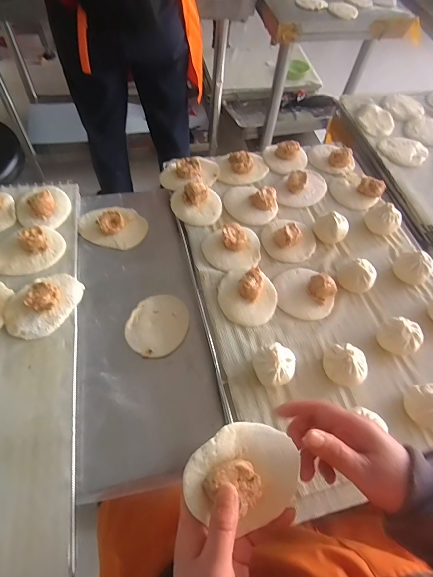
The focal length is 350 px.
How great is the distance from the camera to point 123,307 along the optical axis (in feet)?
1.803

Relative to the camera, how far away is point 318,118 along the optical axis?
1755mm

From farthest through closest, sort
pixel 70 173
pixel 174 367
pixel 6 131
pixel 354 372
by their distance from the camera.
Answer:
pixel 70 173 > pixel 6 131 > pixel 174 367 > pixel 354 372

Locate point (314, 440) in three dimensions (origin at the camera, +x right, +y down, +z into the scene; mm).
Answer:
(84, 130, 295)

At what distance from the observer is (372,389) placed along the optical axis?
0.471 m

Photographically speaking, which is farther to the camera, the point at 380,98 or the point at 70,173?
the point at 70,173

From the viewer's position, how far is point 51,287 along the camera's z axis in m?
0.498

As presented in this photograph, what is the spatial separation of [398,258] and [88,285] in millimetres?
509

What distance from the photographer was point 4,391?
454 mm

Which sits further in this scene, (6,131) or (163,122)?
(163,122)

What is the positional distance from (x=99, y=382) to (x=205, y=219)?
1.030ft

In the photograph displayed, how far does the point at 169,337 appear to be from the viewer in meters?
0.525

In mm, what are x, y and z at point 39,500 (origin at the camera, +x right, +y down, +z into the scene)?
(-206, 245, 402)

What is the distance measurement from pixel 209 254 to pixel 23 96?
1697 millimetres

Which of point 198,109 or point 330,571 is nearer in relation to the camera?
point 330,571

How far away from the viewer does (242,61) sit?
6.354 feet

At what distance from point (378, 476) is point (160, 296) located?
1.242 feet

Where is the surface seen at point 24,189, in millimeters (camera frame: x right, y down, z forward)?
(-346, -179, 626)

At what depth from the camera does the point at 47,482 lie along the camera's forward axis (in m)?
0.411

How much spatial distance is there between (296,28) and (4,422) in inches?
51.45

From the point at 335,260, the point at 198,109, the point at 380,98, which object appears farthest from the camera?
the point at 198,109

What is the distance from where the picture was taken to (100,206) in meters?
0.643

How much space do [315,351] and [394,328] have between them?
0.384ft
